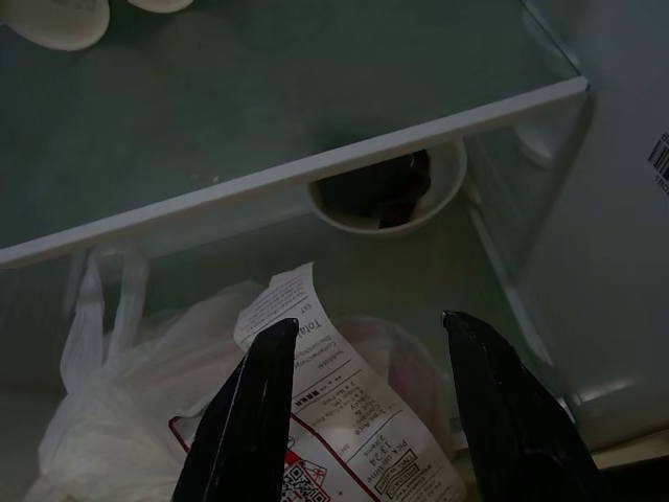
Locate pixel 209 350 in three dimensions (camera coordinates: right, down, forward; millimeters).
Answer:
(-68, 57, 231)

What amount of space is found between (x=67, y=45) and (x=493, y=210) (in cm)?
32.6

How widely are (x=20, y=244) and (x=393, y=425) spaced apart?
0.207 m

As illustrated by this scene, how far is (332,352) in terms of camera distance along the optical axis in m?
0.199

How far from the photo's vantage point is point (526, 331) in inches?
13.18

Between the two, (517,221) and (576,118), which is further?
(517,221)

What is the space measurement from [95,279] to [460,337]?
24.8 centimetres

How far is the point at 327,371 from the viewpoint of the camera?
0.202 meters

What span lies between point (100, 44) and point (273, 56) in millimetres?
129

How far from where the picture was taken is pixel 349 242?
1.357ft

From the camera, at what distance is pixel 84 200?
22.2 centimetres

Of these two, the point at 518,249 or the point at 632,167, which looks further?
the point at 518,249

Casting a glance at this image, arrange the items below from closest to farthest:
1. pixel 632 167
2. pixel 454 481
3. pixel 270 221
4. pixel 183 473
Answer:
1. pixel 183 473
2. pixel 632 167
3. pixel 454 481
4. pixel 270 221

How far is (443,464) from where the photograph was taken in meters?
0.233

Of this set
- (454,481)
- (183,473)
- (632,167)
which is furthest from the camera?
(454,481)

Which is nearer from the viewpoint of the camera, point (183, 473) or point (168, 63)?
point (183, 473)

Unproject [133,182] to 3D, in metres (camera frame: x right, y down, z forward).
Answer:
(-0.105, -0.033, 0.219)

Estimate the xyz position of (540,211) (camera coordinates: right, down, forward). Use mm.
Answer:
(130, -22, 267)

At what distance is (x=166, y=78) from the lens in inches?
9.91

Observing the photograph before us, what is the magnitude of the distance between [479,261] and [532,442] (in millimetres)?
324

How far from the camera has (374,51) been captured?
22.3 cm

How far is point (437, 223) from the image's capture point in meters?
0.400

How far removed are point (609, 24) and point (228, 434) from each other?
19.6 centimetres
